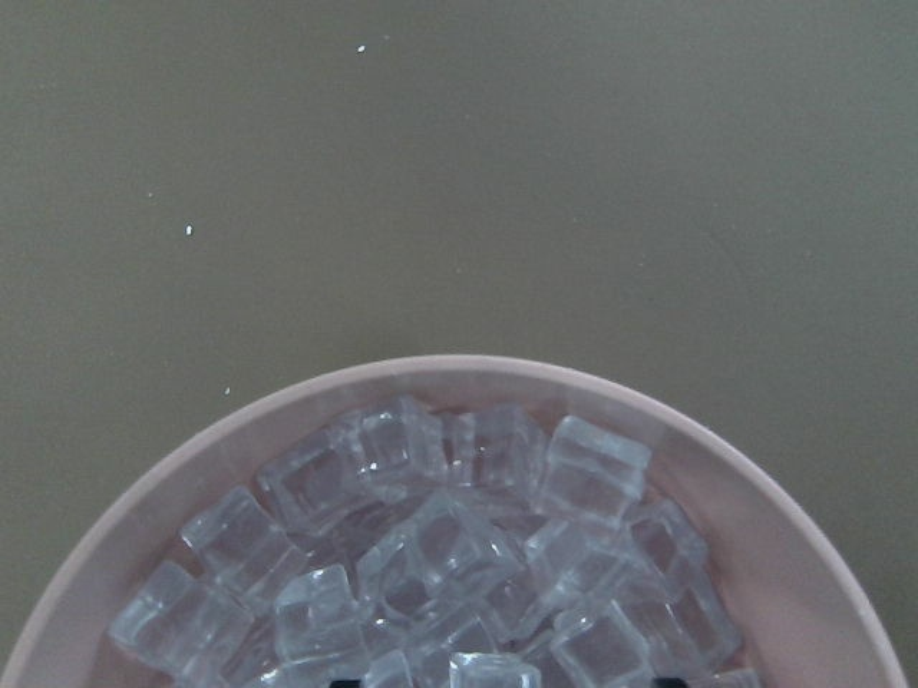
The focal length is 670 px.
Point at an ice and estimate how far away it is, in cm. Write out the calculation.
Position in the image: (247, 555)
Opposite edges: (207, 509), (279, 591)
Size in pixels = √((279 − 207)² + (591 − 509)²) = 109 px
Real size ≈ 3.0 cm
Distance = focal length × real size ÷ size in pixels = 670 × 3.0 ÷ 109 = 18.4 cm
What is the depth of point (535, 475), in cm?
17.4
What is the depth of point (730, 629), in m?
0.189
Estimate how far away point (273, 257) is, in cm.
24.4
